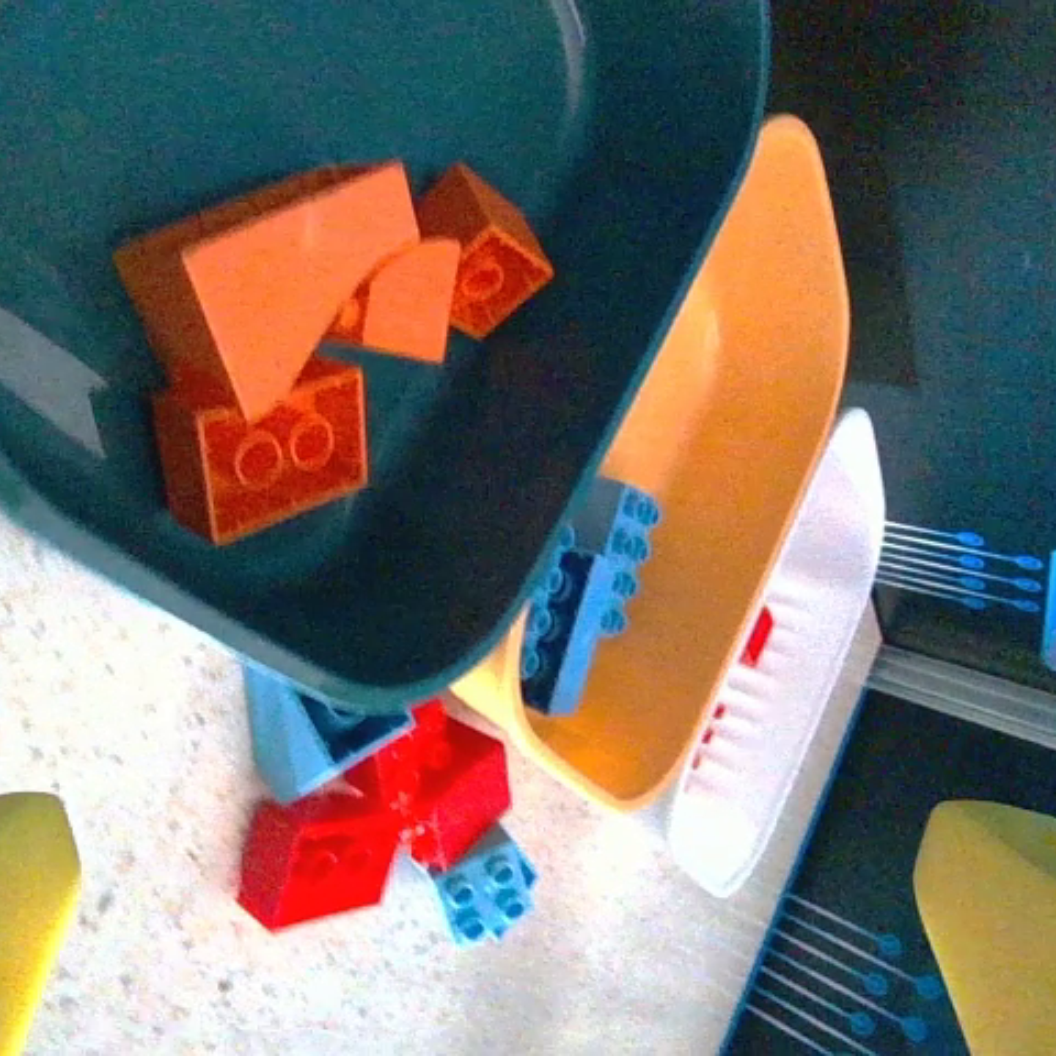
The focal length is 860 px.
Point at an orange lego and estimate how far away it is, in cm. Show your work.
Pixel: (504, 269)
Opposite edges: (425, 198), (518, 304)
Size in the image = √((518 - 425)² + (304 - 198)²) = 141 px
Real size ≈ 4.1 cm
Depth = focal length × real size / size in the image = 860 × 4.1 / 141 = 25.0 cm
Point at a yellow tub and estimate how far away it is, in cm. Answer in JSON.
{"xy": [729, 419], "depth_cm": 41.1}
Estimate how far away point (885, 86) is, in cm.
36.5
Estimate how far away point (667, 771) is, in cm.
33.9
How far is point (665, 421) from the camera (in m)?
0.40
